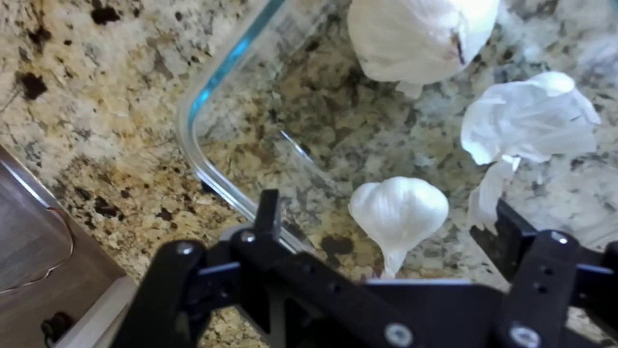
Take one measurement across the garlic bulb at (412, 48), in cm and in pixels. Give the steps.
Actual size ≈ 5.3 cm
Edge pixels: (354, 48), (480, 48)
Size in the image = 480 - 354 = 126 px
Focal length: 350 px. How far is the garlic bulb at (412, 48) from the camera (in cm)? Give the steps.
Depth = focal length * actual size / size in the image = 350 * 5.3 / 126 = 14.7 cm
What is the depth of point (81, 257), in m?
1.714
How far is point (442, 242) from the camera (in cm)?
23.3
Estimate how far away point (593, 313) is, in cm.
11.6
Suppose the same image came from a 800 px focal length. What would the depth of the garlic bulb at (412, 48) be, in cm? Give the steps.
Depth = focal length * actual size / size in the image = 800 * 5.3 / 126 = 33.7 cm
